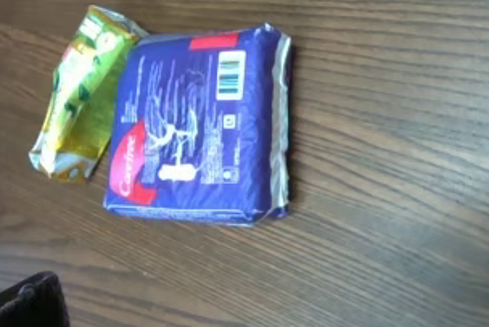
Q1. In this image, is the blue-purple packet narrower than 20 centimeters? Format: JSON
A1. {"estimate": true}

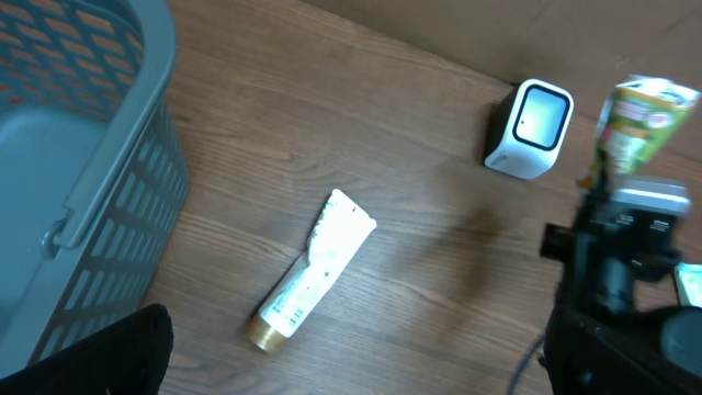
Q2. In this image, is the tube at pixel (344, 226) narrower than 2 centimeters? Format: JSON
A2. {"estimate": false}

